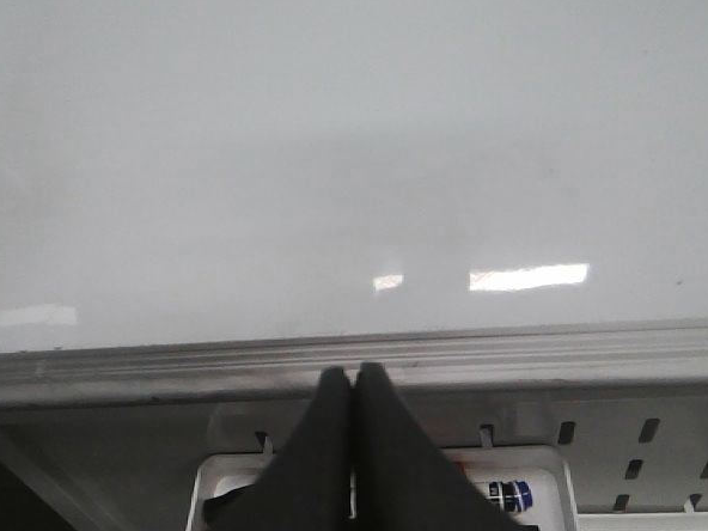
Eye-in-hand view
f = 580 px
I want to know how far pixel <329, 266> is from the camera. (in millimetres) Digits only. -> 199
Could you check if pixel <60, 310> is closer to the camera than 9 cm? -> no
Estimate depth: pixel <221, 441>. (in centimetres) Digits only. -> 33
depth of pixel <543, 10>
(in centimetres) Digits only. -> 19
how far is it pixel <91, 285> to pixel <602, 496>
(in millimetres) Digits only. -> 310
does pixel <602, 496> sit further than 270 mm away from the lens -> yes
